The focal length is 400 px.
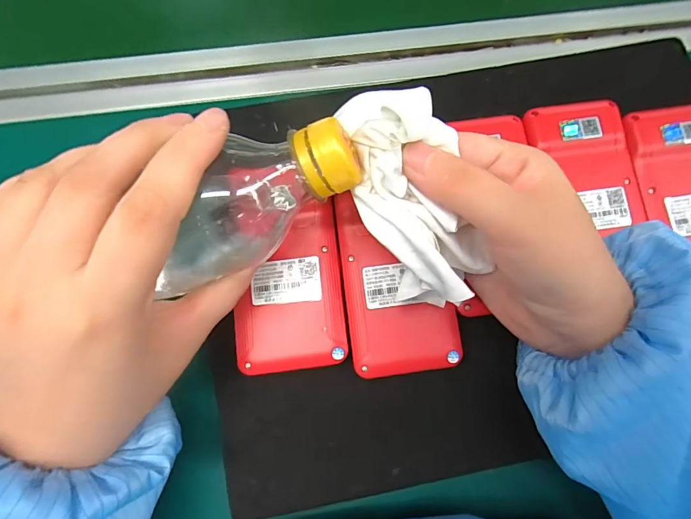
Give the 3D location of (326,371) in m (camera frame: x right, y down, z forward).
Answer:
(-0.010, 0.063, 0.227)

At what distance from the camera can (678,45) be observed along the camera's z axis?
26.2 cm

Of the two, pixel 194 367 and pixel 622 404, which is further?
pixel 194 367

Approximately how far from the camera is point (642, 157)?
23.2 cm

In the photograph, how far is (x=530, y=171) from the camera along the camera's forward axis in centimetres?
16.9

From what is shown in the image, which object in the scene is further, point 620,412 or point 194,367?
point 194,367

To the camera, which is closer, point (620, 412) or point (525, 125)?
point (620, 412)

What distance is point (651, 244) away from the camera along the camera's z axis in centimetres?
16.8

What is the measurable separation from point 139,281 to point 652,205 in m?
0.27

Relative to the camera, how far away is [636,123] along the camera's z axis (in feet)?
0.77

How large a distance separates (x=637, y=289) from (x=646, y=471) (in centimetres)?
7.4

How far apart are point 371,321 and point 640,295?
129mm

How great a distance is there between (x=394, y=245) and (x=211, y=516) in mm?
197

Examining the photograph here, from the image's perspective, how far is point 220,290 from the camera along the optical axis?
0.648ft

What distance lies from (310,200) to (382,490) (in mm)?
170

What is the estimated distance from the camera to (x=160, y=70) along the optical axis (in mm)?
299

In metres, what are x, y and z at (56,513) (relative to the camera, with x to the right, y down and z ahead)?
(-0.100, 0.089, 0.148)

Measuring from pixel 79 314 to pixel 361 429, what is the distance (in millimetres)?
151

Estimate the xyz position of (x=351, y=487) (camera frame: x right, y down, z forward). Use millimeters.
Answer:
(4, 128, 224)

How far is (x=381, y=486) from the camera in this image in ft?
0.73

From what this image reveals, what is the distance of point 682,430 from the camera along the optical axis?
0.473 ft
